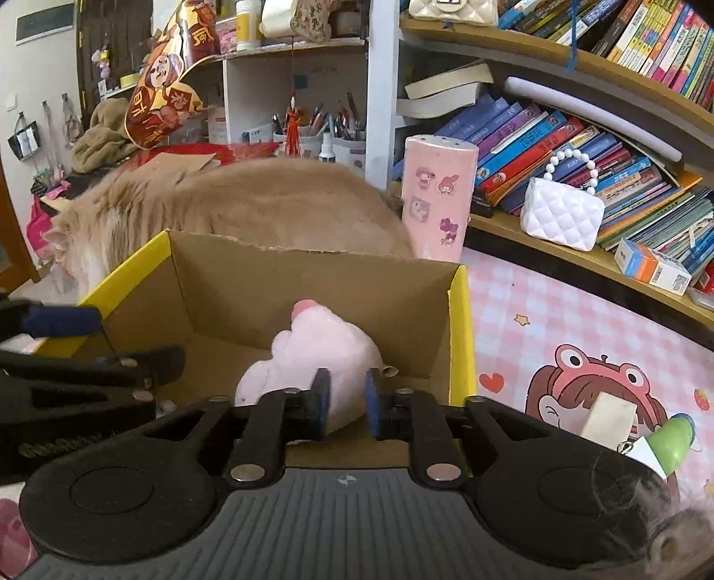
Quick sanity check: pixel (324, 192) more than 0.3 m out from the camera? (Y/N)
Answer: Y
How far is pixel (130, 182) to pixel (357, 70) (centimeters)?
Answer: A string stretched from pixel (130, 182) to pixel (357, 70) would measure 59.9 cm.
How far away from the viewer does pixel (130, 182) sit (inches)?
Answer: Measured from the camera, pixel (130, 182) is 14.4 in away.
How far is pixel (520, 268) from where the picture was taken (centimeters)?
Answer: The depth of pixel (520, 268) is 43.6 cm.
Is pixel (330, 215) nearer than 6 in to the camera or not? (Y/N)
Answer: N
